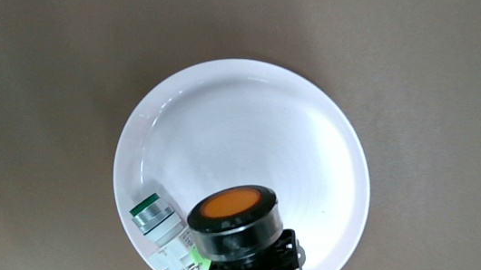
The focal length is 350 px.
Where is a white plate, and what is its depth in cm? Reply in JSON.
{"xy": [226, 123], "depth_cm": 25.4}
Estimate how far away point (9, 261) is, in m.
0.299
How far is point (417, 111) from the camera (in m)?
0.243
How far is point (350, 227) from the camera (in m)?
0.257
